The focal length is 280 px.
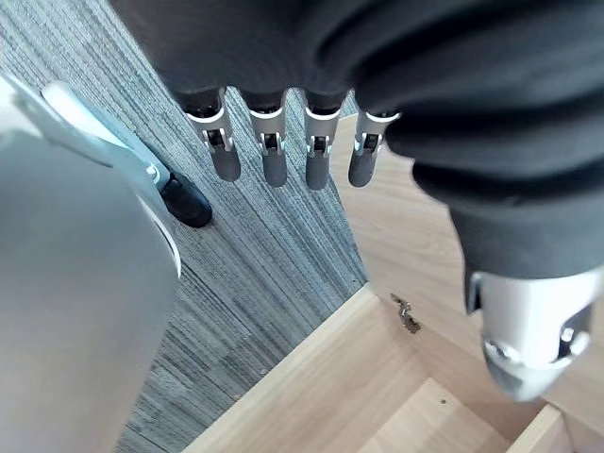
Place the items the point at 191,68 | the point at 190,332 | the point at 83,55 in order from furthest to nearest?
the point at 190,332
the point at 83,55
the point at 191,68

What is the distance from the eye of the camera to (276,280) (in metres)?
0.668

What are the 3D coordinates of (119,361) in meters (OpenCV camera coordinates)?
(-0.078, 0.052, 0.115)

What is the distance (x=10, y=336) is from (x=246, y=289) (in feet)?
1.878

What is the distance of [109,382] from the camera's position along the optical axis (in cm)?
11.0

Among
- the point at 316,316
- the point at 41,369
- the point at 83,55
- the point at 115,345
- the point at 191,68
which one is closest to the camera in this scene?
the point at 191,68

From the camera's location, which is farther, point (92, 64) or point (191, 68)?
point (92, 64)

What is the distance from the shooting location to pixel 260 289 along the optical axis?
2.154ft

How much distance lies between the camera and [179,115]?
52.8 cm

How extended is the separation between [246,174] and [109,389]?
1.714ft

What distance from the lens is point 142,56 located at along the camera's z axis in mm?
492

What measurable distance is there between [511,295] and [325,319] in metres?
0.716

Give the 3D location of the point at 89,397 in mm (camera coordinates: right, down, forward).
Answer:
(-79, 58, 101)

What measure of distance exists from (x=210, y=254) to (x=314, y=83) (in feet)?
1.897

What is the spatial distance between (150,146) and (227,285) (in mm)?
311

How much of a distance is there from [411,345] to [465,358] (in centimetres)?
25.3

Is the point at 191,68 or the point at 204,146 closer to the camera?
the point at 191,68

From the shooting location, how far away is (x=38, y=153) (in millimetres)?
120

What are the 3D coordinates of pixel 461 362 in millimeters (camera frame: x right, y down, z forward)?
(294, 253, 562)

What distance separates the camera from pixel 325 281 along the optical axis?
0.722 meters

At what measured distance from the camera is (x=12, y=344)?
82mm

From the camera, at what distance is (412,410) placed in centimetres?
78.7

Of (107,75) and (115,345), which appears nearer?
(115,345)
